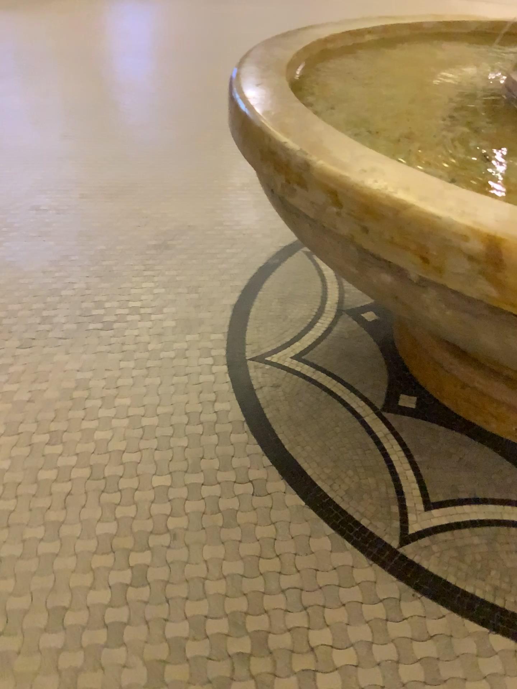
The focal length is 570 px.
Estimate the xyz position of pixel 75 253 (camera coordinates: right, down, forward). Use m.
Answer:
(-0.71, -0.33, 2.21)

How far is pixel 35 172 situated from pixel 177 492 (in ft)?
6.76

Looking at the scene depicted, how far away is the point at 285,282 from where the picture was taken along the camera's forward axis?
6.86ft

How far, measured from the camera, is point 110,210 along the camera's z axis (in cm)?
251

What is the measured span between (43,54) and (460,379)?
4317mm

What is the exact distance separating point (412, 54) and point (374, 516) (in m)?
1.53

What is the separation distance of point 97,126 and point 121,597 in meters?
2.88

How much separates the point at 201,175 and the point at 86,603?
217cm

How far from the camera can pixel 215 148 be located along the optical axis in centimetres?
313

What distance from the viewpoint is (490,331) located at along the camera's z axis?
86 cm

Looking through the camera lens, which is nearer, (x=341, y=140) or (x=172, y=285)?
(x=341, y=140)

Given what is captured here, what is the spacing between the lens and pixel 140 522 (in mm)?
1294

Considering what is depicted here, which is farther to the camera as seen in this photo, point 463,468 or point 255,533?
point 463,468

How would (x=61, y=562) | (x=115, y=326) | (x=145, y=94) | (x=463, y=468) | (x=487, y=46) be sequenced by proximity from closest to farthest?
(x=61, y=562)
(x=463, y=468)
(x=115, y=326)
(x=487, y=46)
(x=145, y=94)

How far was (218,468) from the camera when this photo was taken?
143 centimetres

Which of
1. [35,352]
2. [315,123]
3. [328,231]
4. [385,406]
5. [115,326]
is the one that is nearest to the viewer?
[328,231]

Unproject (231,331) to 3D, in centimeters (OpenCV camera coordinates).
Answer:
(-8, -2, 185)

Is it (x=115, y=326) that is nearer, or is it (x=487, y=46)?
(x=115, y=326)

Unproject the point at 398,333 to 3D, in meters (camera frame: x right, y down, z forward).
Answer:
(0.45, -0.01, 1.81)

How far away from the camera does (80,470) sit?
4.59 ft

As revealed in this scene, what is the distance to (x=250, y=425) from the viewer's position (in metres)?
1.54

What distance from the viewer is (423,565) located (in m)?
1.24

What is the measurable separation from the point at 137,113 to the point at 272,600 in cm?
316
